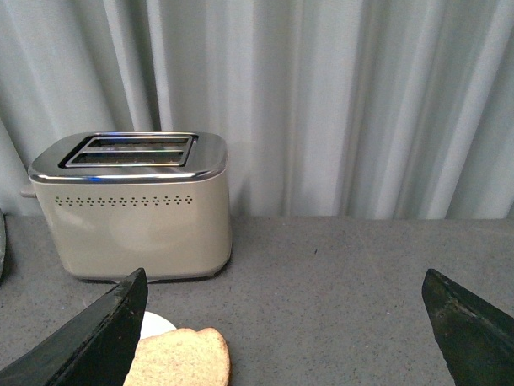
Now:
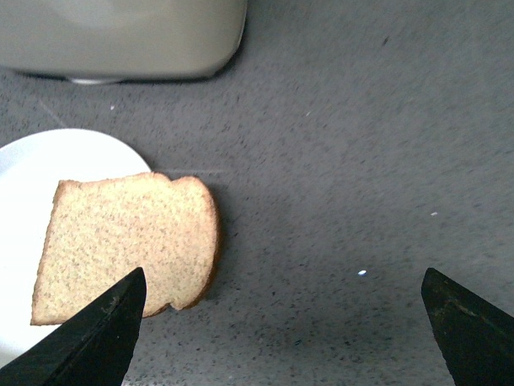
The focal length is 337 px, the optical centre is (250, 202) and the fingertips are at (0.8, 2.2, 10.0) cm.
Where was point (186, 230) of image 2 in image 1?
[208, 361]
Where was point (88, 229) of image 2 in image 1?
[136, 371]
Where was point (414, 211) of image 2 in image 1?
[354, 345]
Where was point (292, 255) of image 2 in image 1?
[279, 383]
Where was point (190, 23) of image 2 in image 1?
[205, 244]
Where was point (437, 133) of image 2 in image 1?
[357, 298]
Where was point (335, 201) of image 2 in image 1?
[302, 344]
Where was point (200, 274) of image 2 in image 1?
out of view
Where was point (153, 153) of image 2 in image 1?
[176, 324]
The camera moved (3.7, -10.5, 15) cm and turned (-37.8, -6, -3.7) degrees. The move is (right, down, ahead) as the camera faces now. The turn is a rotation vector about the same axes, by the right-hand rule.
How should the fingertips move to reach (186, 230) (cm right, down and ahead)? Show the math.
In image 1: (208, 361)
Lens distortion: small
With the camera's turn undone = (208, 361) rotated by (37.8, 6, 3.7) degrees = (244, 125)
Shift in y = 125 - 230 = -105 px
Pixels from centre = 125 - 202 = -77 px
Depth = (focal length * move down - pixels from centre * move ahead) / shift = (337 * (-10.5) - (-77) * 15) / (-105) = (-3538.5 - (-1155)) / (-105) = -2383.5 / (-105) = 22.7 cm
Right of the camera = (x - centre x) * depth / focal length = (186 - 250) * 22.7 / 337 = -4.3 cm
Down from the camera = (y - centre y) * depth / focal length = (230 - 202) * 22.7 / 337 = 1.9 cm
From the fingertips = (right, down, depth) - fingertips = (-4.3, 1.9, 22.7) - (0.8, 2.2, 10.0) = (-5.1, -0.3, 12.7) cm
Between the fingers? no
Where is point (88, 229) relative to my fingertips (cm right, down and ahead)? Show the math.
In image 1: (136, 371)
Lens distortion: small
With the camera's turn undone = (136, 371) rotated by (37.8, 6, 3.7) degrees = (180, 128)
Shift in y = 128 - 229 = -101 px
Pixels from centre = 128 - 202 = -74 px
Depth = (focal length * move down - pixels from centre * move ahead) / shift = (337 * (-10.5) - (-74) * 15) / (-101) = (-3538.5 - (-1110)) / (-101) = -2428.5 / (-101) = 24.0 cm
Right of the camera = (x - centre x) * depth / focal length = (88 - 250) * 24.0 / 337 = -11.5 cm
Down from the camera = (y - centre y) * depth / focal length = (229 - 202) * 24.0 / 337 = 1.9 cm
From the fingertips = (right, down, depth) - fingertips = (-11.5, 1.9, 24.0) - (0.8, 2.2, 10.0) = (-12.3, -0.3, 14.0) cm
Between the fingers? no
